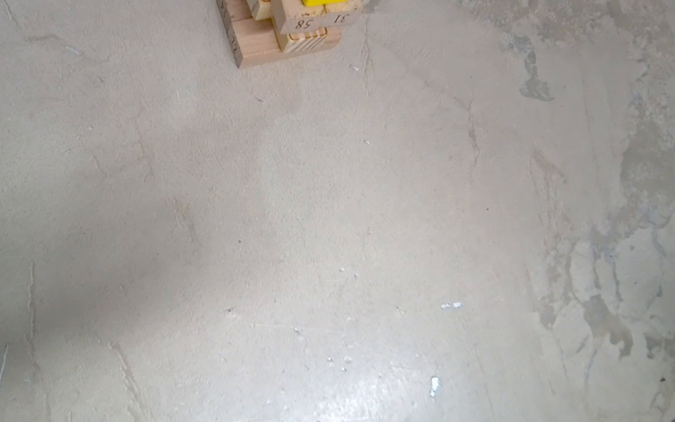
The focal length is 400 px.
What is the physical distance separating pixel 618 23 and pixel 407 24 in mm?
232

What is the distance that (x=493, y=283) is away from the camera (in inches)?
12.41

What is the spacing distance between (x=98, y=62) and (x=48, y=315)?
0.461 feet

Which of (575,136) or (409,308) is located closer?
(409,308)

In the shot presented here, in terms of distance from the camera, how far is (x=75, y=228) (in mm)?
200

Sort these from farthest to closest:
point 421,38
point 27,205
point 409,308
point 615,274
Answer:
1. point 615,274
2. point 421,38
3. point 409,308
4. point 27,205

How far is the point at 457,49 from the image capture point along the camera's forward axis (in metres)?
0.34

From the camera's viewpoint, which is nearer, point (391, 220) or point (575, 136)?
point (391, 220)

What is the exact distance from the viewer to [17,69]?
0.650 ft

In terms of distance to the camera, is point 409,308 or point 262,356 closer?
point 262,356

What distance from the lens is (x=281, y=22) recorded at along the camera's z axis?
0.722 ft

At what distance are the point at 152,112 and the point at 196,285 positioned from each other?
0.333 ft

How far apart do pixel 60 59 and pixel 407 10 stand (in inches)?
10.08

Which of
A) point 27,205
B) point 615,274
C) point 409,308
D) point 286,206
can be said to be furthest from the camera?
point 615,274

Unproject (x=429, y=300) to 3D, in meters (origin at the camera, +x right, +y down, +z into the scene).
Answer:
(0.057, 0.055, 0.290)

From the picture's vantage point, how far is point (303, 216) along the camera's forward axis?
0.855 ft

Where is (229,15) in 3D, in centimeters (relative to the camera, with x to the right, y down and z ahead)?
(-7.0, -11.9, 24.8)

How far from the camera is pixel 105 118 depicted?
216 millimetres

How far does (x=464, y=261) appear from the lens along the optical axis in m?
0.31

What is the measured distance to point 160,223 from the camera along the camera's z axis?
0.22 meters

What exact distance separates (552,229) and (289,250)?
21.2 centimetres

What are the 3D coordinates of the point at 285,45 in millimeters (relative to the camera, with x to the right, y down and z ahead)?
(-34, -99, 252)
